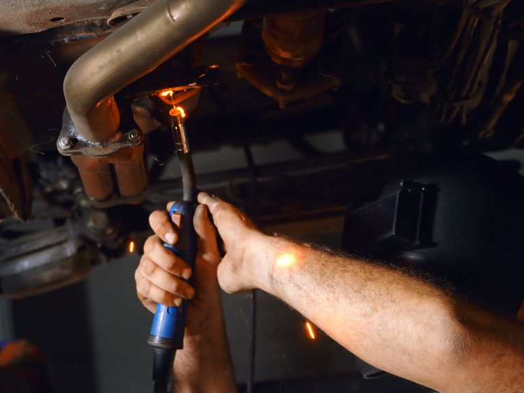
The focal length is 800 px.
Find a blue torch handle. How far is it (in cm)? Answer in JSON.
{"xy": [178, 315], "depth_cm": 79.4}
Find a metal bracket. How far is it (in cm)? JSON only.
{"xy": [89, 147], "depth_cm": 73.1}
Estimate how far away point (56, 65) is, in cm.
78.9
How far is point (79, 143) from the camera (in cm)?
73.0
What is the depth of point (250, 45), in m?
0.809
